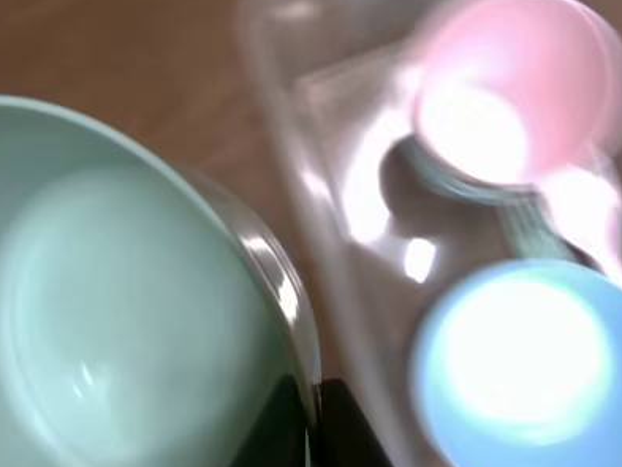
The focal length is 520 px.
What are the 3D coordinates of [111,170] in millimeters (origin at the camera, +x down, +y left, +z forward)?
(-16, 51, 130)

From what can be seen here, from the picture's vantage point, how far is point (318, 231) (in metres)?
0.315

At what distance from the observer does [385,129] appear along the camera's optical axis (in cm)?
31.4

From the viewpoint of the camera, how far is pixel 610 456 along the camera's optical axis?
0.252 m

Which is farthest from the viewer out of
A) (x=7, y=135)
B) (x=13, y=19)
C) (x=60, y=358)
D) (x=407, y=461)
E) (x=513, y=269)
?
(x=13, y=19)

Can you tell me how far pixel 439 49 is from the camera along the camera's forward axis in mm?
186

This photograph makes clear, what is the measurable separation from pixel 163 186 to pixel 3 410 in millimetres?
72

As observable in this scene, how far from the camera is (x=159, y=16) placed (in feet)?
1.082

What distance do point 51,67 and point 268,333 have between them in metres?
0.292

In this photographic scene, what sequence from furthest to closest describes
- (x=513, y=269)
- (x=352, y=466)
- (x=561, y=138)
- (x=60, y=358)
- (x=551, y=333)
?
1. (x=551, y=333)
2. (x=513, y=269)
3. (x=561, y=138)
4. (x=60, y=358)
5. (x=352, y=466)

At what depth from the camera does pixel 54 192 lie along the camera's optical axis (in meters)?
0.132

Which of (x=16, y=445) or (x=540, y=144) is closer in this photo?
(x=16, y=445)

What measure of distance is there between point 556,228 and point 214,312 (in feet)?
0.763

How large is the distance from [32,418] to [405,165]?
0.236 metres

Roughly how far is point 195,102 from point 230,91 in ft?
0.077

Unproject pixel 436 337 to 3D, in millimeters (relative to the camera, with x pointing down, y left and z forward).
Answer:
(50, -60, 247)

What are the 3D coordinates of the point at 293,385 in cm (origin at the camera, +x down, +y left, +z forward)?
(2.5, 0.3, 8.7)

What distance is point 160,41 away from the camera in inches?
12.96

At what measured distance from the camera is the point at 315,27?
1.041 ft

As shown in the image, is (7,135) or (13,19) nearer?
(7,135)

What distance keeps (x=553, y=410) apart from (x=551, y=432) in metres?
0.012

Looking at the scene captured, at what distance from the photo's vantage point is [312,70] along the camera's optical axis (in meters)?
0.319

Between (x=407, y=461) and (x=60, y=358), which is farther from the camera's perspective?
(x=407, y=461)
